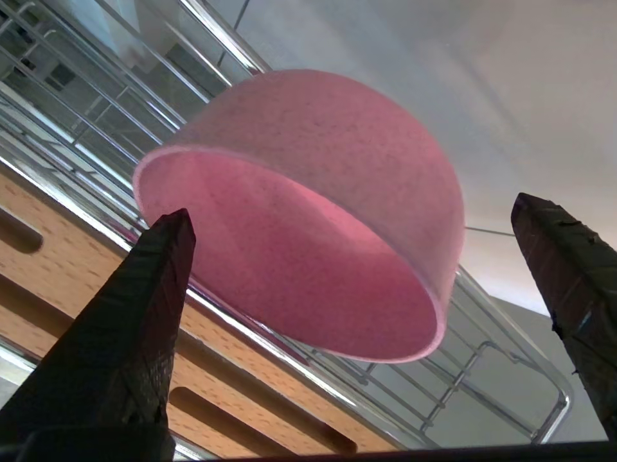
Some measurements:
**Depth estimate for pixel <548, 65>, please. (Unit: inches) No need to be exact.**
approximately 8 in

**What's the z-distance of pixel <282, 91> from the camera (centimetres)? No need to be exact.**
approximately 12 cm

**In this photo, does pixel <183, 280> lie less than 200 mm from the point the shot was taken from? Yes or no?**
yes

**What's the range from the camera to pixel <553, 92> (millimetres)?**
approximately 225 mm

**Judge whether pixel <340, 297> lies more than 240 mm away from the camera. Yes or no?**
no

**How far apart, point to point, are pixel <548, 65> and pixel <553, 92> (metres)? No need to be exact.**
approximately 0.02 m

